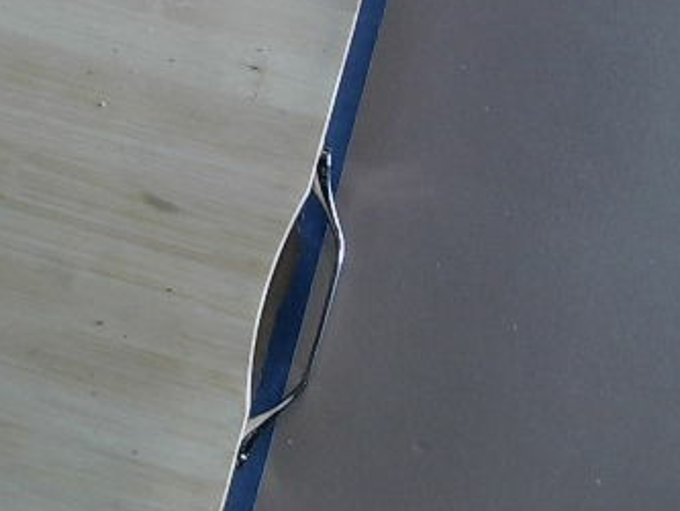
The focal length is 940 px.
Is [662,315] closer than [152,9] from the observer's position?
No

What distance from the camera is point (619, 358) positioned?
0.369 meters

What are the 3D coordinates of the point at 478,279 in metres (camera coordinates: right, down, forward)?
(0.051, 0.009, 0.363)

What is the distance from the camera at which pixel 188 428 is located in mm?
346

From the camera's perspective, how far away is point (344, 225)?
358 mm

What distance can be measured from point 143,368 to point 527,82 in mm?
178

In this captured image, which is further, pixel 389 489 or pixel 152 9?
pixel 389 489

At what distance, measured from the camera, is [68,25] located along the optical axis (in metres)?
0.338

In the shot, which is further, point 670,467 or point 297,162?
point 670,467

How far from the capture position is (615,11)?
0.364 meters

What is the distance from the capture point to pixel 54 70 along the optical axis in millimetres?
338

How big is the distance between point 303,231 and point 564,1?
13.1cm

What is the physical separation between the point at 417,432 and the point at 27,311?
5.98 inches

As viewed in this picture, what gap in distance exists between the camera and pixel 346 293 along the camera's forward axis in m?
0.359

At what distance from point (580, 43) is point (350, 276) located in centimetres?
12.3

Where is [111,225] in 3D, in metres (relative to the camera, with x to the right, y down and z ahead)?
(-0.084, -0.011, 0.341)

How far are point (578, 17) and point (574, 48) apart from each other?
0.038 feet

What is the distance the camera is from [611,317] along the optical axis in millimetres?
368

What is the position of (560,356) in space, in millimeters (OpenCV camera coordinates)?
(81, 37, 367)

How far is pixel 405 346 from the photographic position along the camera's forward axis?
36.2 centimetres
